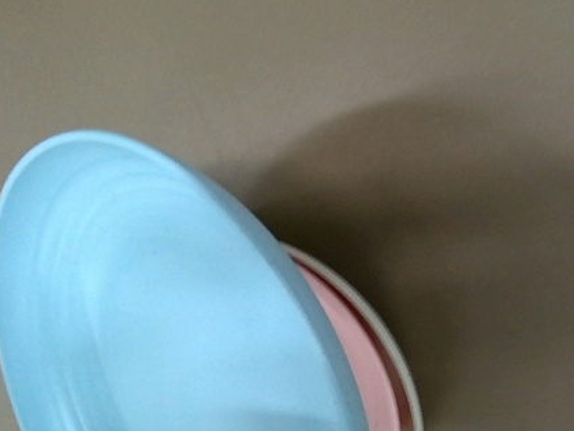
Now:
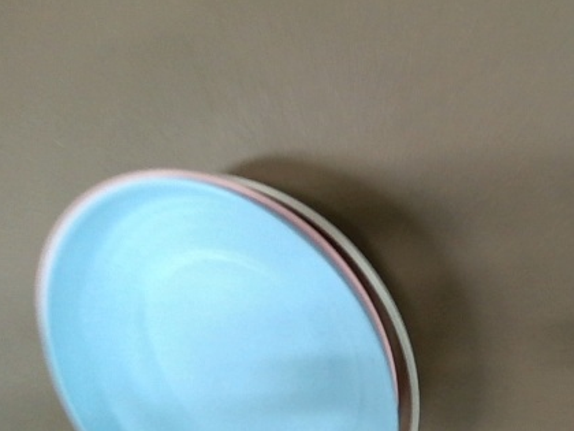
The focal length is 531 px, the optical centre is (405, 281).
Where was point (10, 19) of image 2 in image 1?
[41, 90]
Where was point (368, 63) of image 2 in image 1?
[370, 128]
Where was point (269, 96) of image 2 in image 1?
[280, 157]
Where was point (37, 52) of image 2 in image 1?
[66, 118]
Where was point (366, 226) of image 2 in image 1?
[372, 275]
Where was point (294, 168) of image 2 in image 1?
[304, 223]
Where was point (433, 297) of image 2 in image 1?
[436, 339]
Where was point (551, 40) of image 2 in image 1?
[536, 109]
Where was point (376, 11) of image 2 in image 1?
[376, 82]
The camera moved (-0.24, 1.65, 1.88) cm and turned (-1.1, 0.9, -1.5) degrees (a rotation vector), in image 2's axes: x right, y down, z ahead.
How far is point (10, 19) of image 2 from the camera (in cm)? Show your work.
Match in image 1: (41, 90)
Lens distortion: small
With the camera's turn undone = (41, 90) rotated by (1.1, -0.9, 1.5) degrees = (31, 66)
Parallax in y = 66 − 19 = 47 px
Pixels from centre = 66 − 281 = -215 px
Depth = (focal length × move down − pixels from centre × move ahead) ÷ parallax = (531 × 1.65 − (-215) × 1.88) ÷ 47 = (876.15 − (-404.2)) ÷ 47 = 1280.35 ÷ 47 = 27.2 cm
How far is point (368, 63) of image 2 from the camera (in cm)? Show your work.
Match in image 1: (370, 128)
Lens distortion: small
With the camera's turn undone = (370, 128) rotated by (1.1, -0.9, 1.5) degrees = (366, 116)
Parallax in y = 116 − 63 = 53 px
Pixels from centre = 116 − 281 = -165 px
Depth = (focal length × move down − pixels from centre × move ahead) ÷ parallax = (531 × 1.65 − (-165) × 1.88) ÷ 53 = (876.15 − (-310.2)) ÷ 53 = 1186.35 ÷ 53 = 22.4 cm
